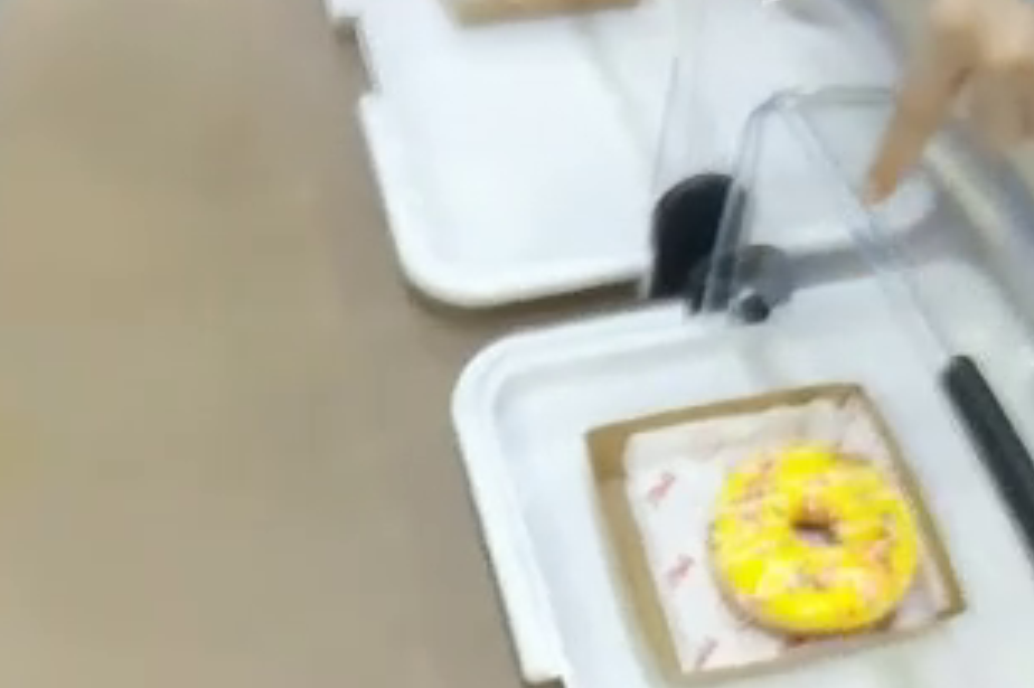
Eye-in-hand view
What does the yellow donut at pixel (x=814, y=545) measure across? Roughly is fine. 4 inches or so.
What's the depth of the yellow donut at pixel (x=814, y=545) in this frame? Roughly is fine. 21 inches from the camera.
